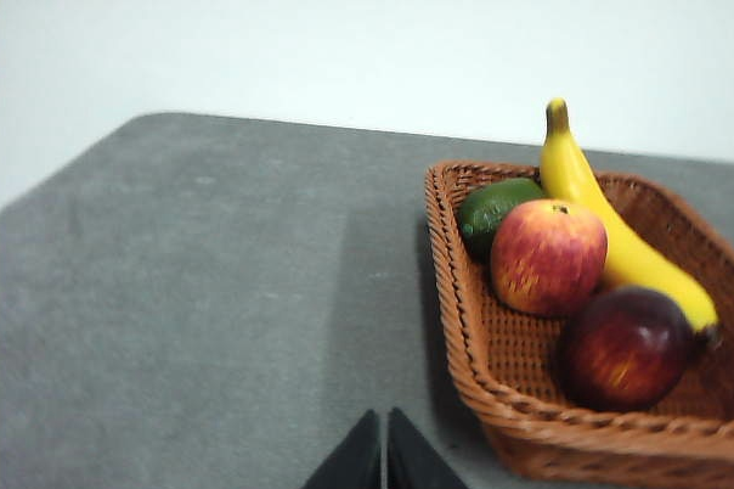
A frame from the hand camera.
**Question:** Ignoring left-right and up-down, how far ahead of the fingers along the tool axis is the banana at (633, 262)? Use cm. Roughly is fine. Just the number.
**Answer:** 23

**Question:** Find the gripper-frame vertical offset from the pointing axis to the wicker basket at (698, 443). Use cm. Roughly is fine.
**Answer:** down 5

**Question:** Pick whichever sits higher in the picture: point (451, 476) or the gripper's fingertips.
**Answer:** the gripper's fingertips

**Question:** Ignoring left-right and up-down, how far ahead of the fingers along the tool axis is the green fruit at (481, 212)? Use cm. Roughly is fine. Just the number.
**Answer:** 27

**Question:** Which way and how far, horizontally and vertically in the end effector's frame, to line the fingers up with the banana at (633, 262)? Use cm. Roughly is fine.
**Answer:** right 16 / down 3

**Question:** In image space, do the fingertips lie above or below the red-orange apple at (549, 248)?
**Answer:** below

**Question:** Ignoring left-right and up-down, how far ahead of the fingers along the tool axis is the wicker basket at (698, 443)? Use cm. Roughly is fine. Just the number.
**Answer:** 7

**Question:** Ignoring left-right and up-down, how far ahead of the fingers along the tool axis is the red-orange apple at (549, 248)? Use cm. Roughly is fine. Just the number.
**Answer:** 20

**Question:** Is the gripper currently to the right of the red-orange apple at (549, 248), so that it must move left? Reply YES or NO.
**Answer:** NO

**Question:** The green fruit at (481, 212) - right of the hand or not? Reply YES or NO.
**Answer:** YES

